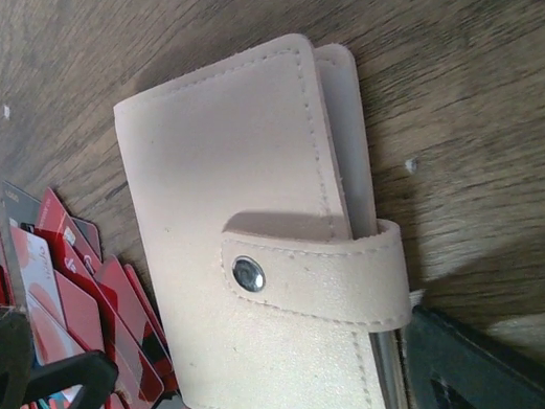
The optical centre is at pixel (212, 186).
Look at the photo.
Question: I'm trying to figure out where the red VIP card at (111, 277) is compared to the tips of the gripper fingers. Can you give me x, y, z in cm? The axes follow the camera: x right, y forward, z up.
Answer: (-4.6, 8.5, -0.6)

